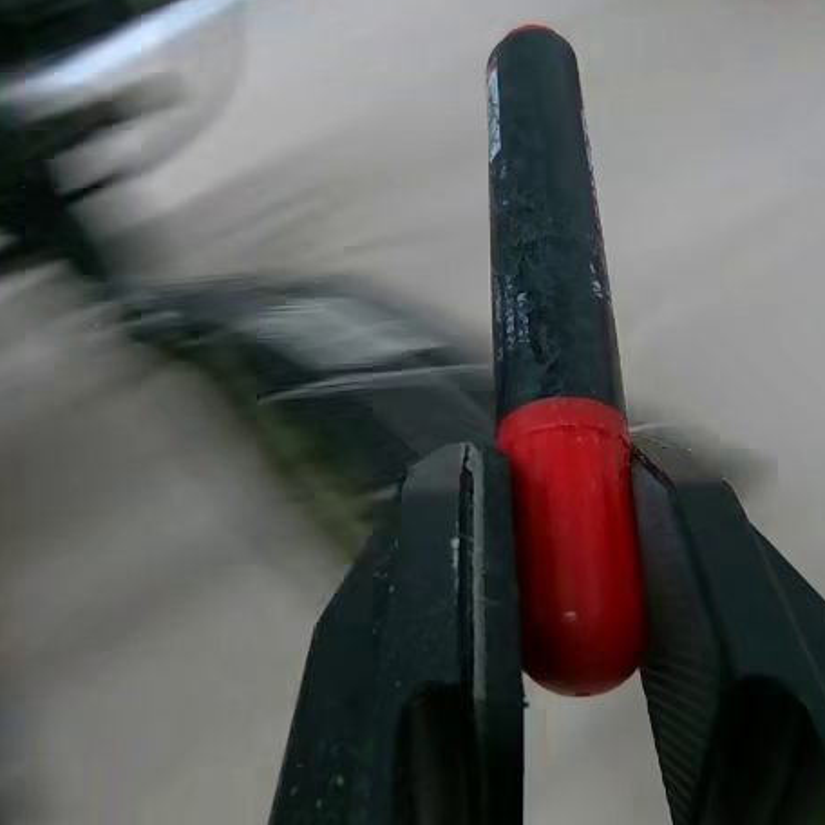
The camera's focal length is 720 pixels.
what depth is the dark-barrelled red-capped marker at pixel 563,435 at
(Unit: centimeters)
8.7 cm
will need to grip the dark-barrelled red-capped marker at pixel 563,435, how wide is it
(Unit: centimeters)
1.7 cm
